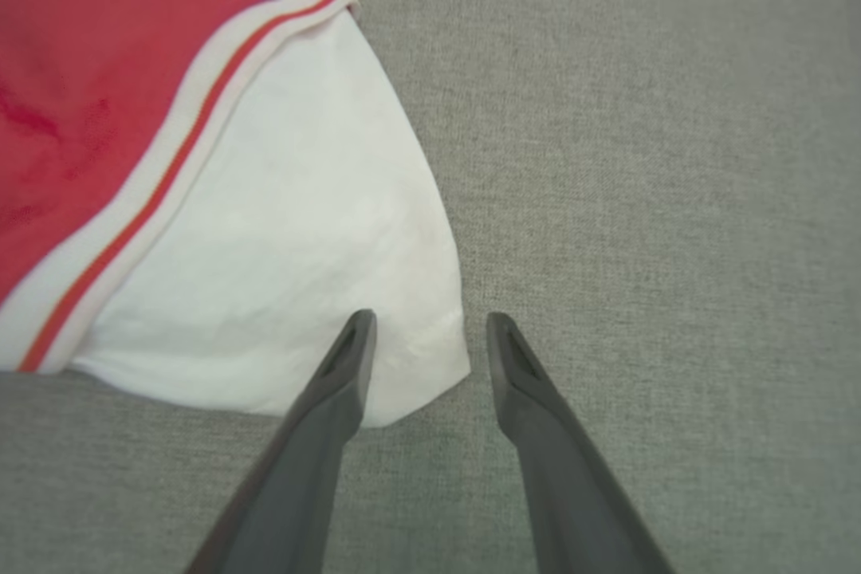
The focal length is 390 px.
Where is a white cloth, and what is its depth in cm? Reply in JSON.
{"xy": [304, 240], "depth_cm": 12.1}
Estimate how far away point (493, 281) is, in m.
0.120
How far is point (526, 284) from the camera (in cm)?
12.1
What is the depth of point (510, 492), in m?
0.110
